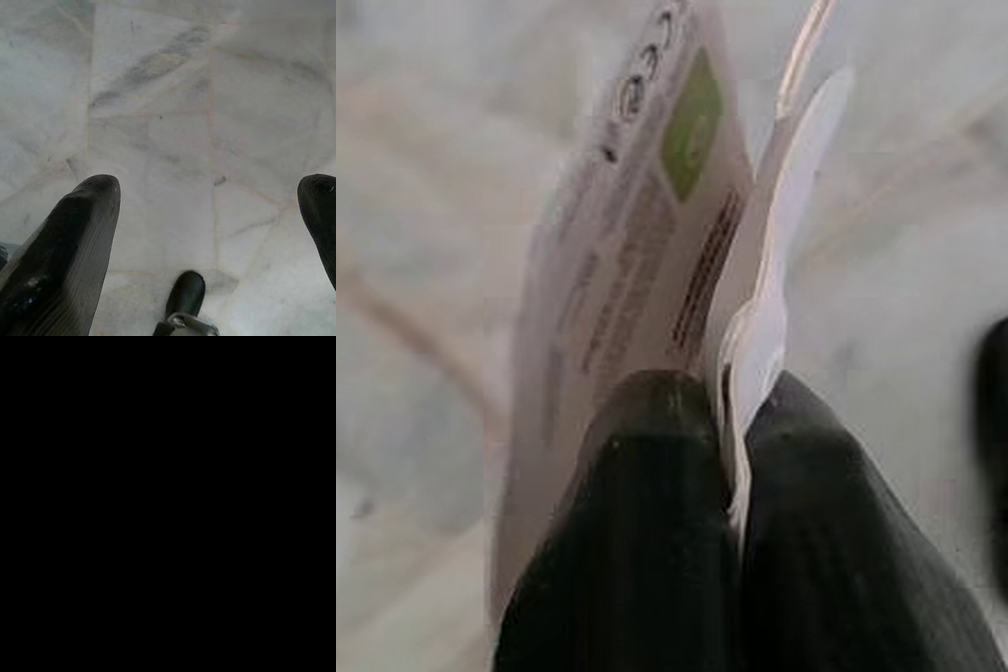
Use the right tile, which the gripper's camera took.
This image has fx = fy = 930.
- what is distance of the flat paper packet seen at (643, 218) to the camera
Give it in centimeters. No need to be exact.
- approx. 13 cm
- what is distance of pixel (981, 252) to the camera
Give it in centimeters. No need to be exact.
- approx. 63 cm
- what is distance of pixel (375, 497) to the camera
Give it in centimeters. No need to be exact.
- approx. 74 cm
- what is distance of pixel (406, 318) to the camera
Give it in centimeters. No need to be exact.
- approx. 74 cm
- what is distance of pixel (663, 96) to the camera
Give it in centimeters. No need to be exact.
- approx. 13 cm
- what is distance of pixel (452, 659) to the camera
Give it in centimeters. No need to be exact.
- approx. 71 cm
